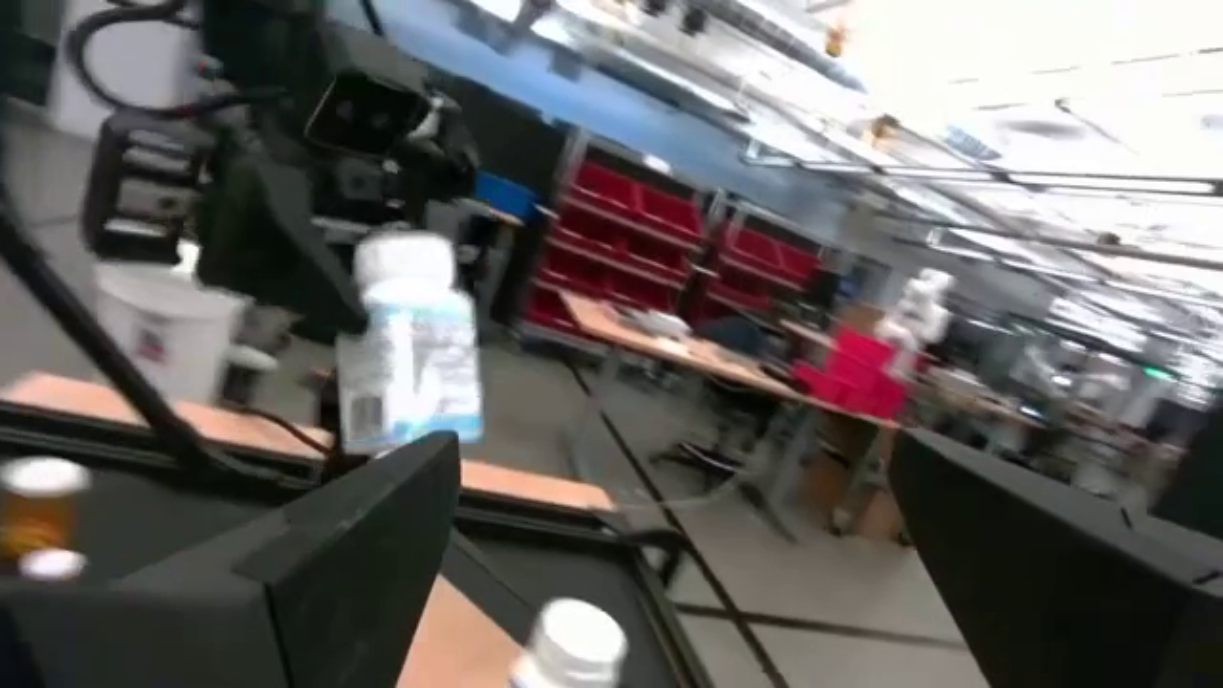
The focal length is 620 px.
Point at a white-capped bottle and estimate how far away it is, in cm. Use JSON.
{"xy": [570, 658], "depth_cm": 26.7}
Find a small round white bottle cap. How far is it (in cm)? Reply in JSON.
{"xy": [35, 476], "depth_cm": 47.4}
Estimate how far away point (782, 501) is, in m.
3.599
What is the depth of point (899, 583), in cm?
311.1
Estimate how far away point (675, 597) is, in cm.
233.3
